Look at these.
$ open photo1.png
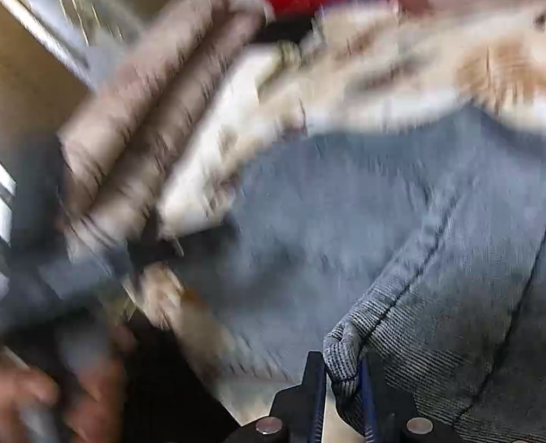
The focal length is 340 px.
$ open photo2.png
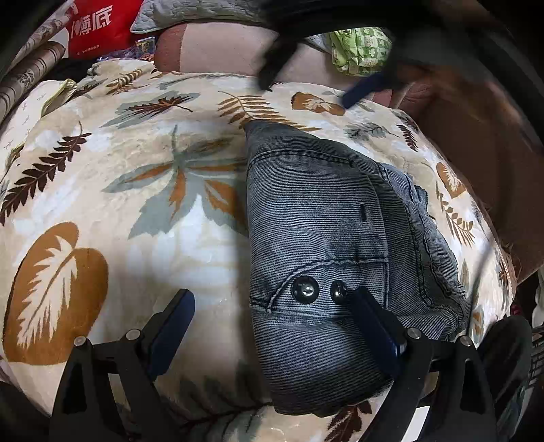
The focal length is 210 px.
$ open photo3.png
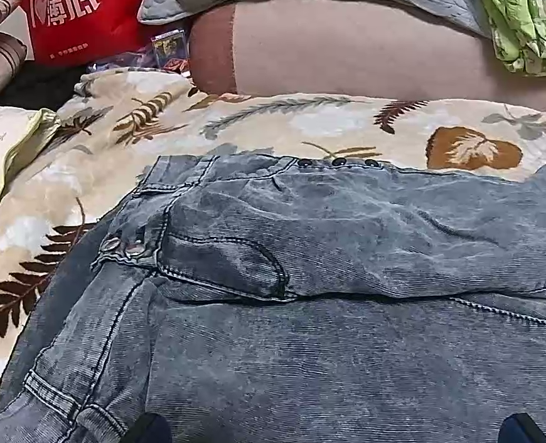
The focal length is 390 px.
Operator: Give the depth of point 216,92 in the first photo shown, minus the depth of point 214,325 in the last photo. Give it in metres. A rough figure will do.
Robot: 0.47 m
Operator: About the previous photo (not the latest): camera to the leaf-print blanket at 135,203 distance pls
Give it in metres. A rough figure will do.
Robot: approximately 0.14 m
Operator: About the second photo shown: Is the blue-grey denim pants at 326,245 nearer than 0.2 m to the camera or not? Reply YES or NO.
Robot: YES
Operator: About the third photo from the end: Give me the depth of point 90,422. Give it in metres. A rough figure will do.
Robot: approximately 0.15 m
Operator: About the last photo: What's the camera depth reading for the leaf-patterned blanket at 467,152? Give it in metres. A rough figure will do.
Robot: approximately 0.40 m
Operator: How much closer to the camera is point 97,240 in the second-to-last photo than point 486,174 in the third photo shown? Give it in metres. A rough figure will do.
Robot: 0.25 m
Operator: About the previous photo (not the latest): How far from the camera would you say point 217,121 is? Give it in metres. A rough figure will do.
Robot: approximately 0.24 m
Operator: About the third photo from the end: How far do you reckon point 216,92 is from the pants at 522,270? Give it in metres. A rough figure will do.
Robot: approximately 0.68 m
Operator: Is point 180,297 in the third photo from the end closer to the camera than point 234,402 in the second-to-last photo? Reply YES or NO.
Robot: NO
